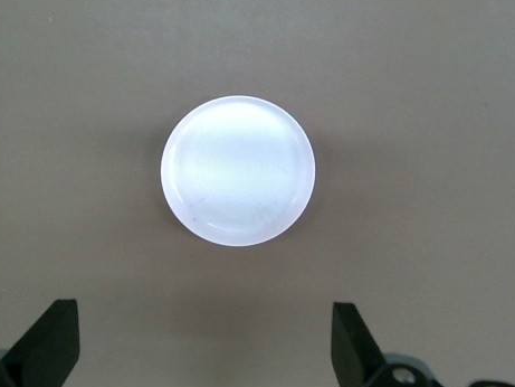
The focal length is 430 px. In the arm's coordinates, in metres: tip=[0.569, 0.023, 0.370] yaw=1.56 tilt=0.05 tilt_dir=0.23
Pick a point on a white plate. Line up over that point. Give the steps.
White plate: pixel (238, 156)
Going straight down, the gripper lands at: (221, 154)
Gap right in the image ≈ 0.020 m
Gap up in the image ≈ -0.002 m
Image right, in the arm's axes = (cos(yaw), sin(yaw)) = (cos(1.56), sin(1.56)) = (0.011, 1.000)
Image up, in the arm's axes = (-sin(yaw), cos(yaw)) = (-1.000, 0.011)
Move = gap right · image right + gap up · image up = 0.020 · (0.011, 1.000) + (-0.002) · (-1.000, 0.011) = (0.002, 0.020) m
Target = tip + move = (0.569, 0.023) + (0.002, 0.020) = (0.571, 0.043) m
Length of the move = √(0.002² + 0.020²) = 0.02010 m
Lined up to begin with (within 0.02 m)? 0.02010 ≥ 0.02, so no
